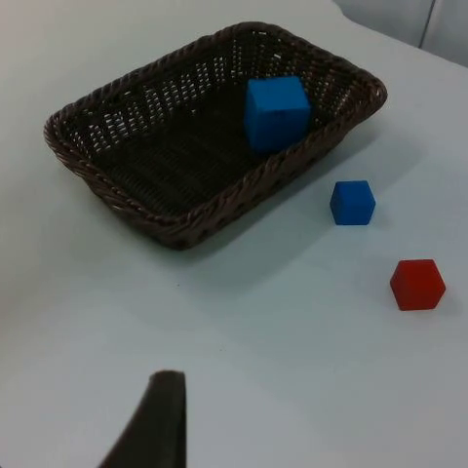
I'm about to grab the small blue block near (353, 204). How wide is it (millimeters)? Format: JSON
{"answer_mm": 39}

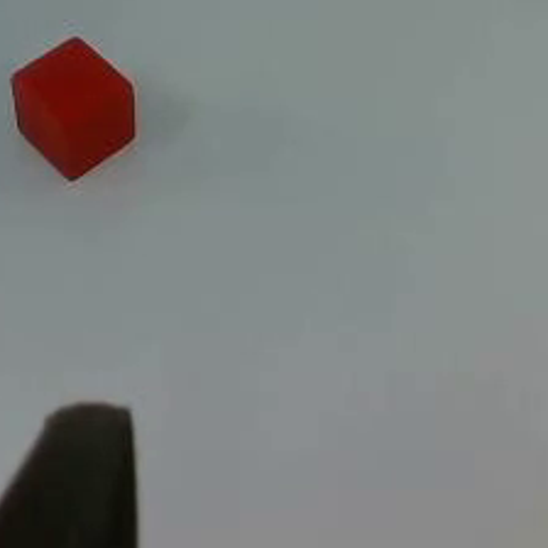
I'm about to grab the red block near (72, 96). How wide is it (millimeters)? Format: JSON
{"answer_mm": 40}

